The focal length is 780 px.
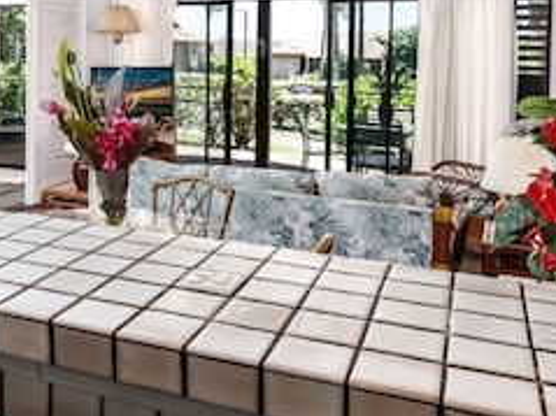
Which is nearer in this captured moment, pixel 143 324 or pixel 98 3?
pixel 143 324

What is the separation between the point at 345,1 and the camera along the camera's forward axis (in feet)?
24.8

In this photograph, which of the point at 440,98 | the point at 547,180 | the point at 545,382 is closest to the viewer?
the point at 545,382

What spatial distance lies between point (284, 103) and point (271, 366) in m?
7.20

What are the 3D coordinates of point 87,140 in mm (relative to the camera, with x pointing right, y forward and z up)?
(-692, 2737, 245)

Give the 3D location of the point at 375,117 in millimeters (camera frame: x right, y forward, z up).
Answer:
(865, 7594, 857)

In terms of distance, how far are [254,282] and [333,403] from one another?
0.30m

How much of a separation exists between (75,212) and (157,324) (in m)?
3.42

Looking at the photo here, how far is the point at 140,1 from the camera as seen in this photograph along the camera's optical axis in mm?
7931

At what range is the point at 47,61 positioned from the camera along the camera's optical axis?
23.5ft

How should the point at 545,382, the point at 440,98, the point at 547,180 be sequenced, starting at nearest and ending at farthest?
the point at 545,382, the point at 547,180, the point at 440,98

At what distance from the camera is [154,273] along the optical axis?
99 centimetres

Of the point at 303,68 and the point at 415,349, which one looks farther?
the point at 303,68

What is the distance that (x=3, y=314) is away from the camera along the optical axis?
31.6 inches

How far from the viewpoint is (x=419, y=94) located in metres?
7.30

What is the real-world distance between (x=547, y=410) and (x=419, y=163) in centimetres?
675

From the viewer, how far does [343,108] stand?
301 inches

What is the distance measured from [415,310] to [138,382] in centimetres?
33

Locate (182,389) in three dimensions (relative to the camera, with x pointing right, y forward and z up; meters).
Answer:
(-0.09, 0.74, -0.17)

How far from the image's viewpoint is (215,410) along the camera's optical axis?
2.65 feet

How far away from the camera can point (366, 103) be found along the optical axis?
759 cm

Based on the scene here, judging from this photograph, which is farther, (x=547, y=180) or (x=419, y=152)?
(x=419, y=152)

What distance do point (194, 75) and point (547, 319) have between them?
7.40 meters
